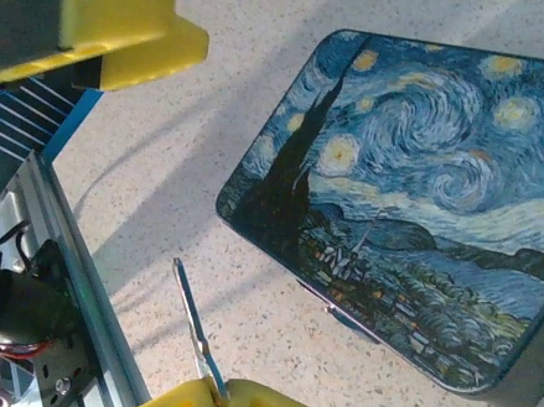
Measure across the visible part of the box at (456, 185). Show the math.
Physical size ≈ 12.9 cm
Endpoints: (361, 331), (538, 60)
Size in pixels = √((538 − 361)² + (331 − 60)²) = 324 px
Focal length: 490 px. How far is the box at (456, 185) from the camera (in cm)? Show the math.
Distance from the camera = focal length × physical size / size in pixels = 490 × 12.9 / 324 = 19.5 cm
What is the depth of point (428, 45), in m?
0.229
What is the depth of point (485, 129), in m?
0.195
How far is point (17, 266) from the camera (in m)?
0.580
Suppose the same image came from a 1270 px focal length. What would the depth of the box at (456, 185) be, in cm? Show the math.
Distance from the camera = focal length × physical size / size in pixels = 1270 × 12.9 / 324 = 50.6 cm
